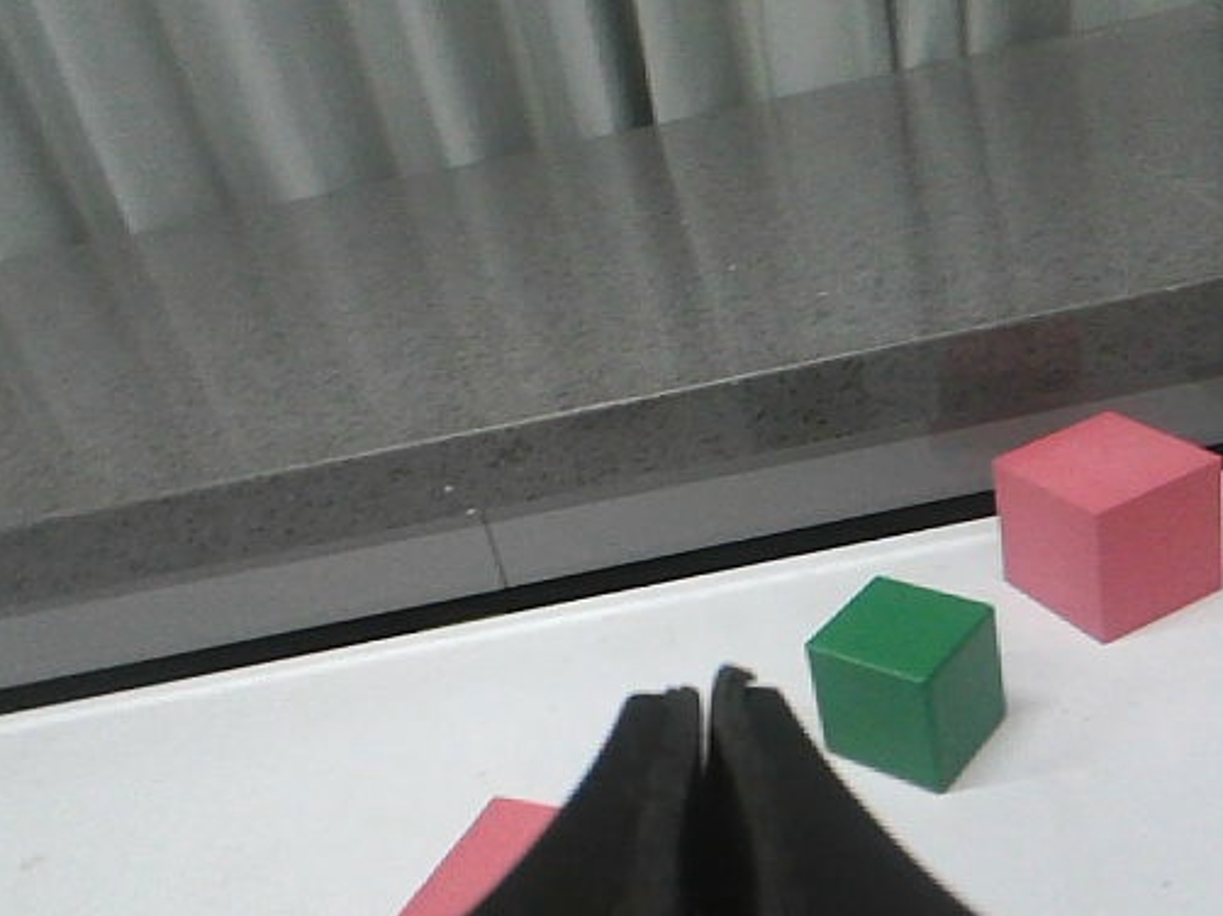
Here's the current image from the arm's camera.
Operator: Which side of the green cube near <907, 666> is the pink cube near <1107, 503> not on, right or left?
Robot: left
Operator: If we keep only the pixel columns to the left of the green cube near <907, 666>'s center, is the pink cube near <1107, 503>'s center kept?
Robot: no
